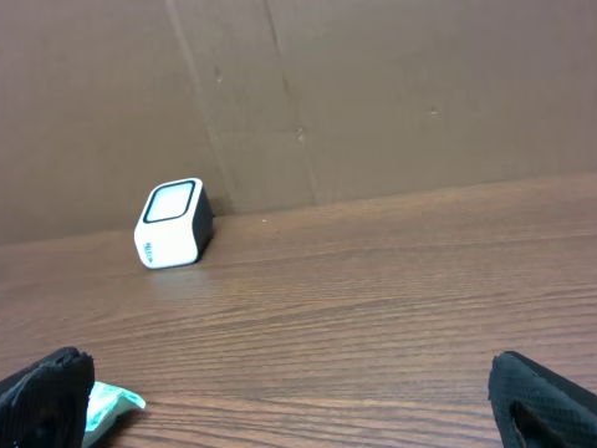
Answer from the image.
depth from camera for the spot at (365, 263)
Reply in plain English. Somewhere near 468 millimeters.
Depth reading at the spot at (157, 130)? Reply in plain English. Roughly 667 millimeters from the viewpoint.
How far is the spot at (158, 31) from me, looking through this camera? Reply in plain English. Roughly 586 millimeters.
